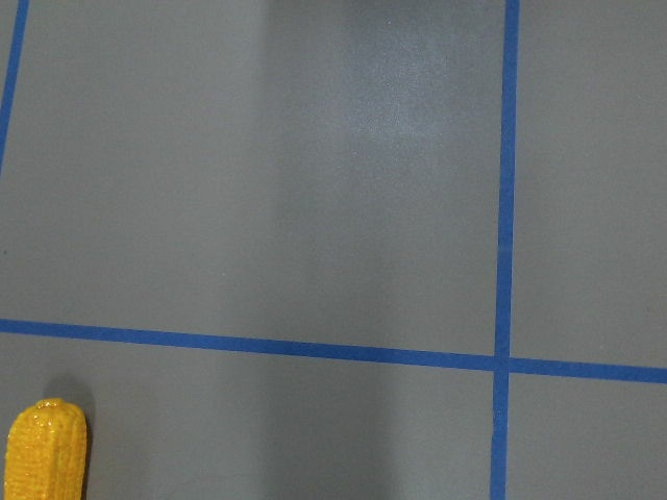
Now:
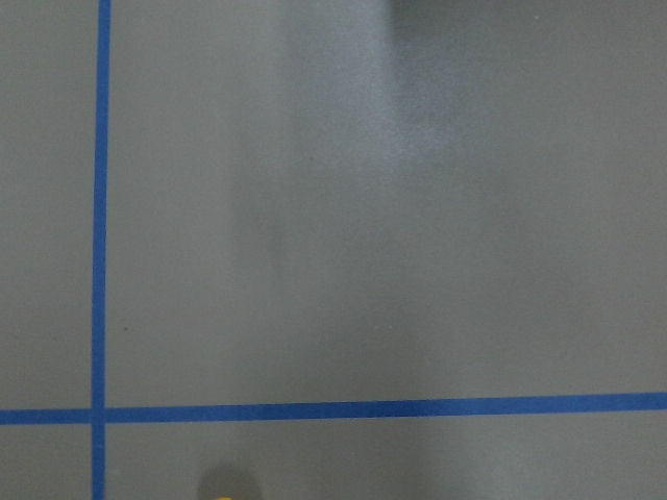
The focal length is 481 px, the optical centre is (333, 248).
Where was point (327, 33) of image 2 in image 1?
[211, 17]
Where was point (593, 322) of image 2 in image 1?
[389, 288]
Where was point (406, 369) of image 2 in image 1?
[232, 311]
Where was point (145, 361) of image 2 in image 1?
[18, 282]
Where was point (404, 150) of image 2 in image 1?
[260, 126]
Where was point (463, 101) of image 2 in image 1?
[314, 90]
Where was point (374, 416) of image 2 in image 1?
[200, 347]
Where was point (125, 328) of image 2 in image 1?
[6, 252]
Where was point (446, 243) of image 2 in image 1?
[281, 209]
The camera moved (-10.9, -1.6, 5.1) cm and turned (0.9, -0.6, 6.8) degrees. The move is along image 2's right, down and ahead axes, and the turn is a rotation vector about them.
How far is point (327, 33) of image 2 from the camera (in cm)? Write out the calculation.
Match in image 1: (211, 17)
Lens distortion: small
With the camera's turn undone = (211, 17) rotated by (-0.9, 0.6, -6.8) degrees = (191, 42)
Parallax in x = 191 − 327 = -136 px
Pixels from centre = 191 − 333 = -142 px
Depth = (focal length × move right − pixels from centre × move ahead) / parallax = (481 × (-10.9) − (-142) × 5.1) / (-136) = (-5242.9 − (-724.2)) / (-136) = -4518.7 / (-136) = 33.2 cm
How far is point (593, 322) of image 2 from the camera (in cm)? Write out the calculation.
Match in image 1: (389, 288)
Lens distortion: small
With the camera's turn undone = (389, 288) rotated by (-0.9, 0.6, -6.8) degrees = (399, 288)
Parallax in x = 399 − 593 = -194 px
Pixels from centre = 399 − 333 = 66 px
Depth = (focal length × move right − pixels from centre × move ahead) / parallax = (481 × (-10.9) − 66 × 5.1) / (-194) = (-5242.9 − 336.6) / (-194) = -5579.5 / (-194) = 28.8 cm
